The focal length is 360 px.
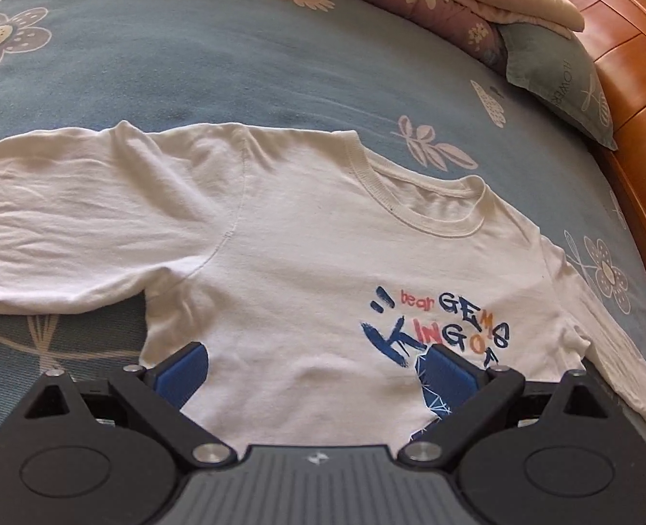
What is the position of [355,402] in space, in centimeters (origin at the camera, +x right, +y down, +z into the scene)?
(2.0, 8.5, 20.8)

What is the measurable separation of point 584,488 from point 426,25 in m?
0.85

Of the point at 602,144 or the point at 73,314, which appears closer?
the point at 73,314

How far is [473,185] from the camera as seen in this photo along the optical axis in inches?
14.60

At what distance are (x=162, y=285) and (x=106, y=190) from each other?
86mm

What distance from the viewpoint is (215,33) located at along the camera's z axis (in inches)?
13.19

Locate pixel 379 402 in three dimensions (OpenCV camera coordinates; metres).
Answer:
(0.036, 0.088, 0.213)

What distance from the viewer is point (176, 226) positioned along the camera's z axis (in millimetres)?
213

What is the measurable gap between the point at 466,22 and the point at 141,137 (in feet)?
2.54

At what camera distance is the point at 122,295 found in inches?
6.56

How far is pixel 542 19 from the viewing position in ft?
2.05

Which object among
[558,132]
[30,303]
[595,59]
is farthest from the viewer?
[595,59]

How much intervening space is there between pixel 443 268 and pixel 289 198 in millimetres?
140

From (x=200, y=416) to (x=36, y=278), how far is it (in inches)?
4.85

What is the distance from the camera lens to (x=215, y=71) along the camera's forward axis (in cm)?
30.2

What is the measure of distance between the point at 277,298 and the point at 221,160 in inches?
4.44

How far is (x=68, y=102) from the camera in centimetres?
21.9

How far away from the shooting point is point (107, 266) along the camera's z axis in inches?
7.19

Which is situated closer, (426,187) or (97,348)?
(97,348)

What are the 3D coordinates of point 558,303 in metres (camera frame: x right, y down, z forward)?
(0.264, 0.046, 0.338)

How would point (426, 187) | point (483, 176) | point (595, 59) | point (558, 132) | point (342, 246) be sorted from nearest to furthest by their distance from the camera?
point (342, 246)
point (426, 187)
point (483, 176)
point (558, 132)
point (595, 59)

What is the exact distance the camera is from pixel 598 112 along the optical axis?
2.210 feet

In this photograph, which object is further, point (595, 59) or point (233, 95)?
point (595, 59)
